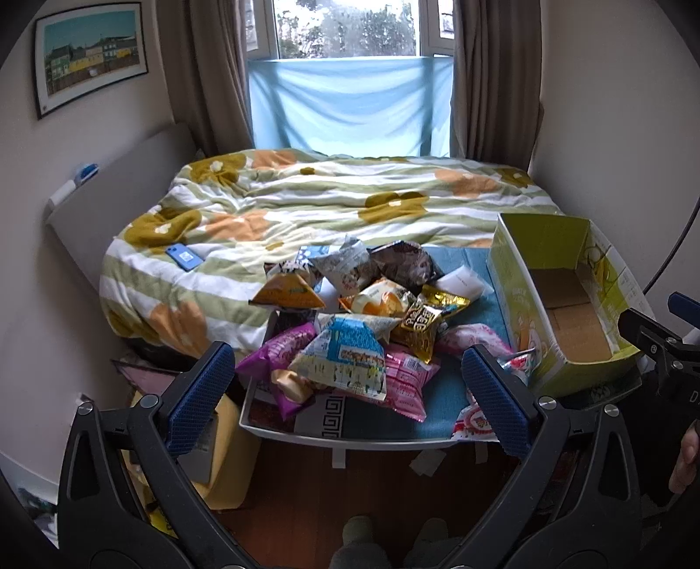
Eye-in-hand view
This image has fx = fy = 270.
What depth would a depth sensor at the camera report for the surface at [224, 93] (meters)? Answer: 1.118 m
How much distance lies between the surface at [124, 237] and the surface at [356, 354], point to point (meters)? Answer: 1.050 m
Tell me the distance from the viewpoint to the surface at [400, 117]. Use meters. Answer: 1.402 m
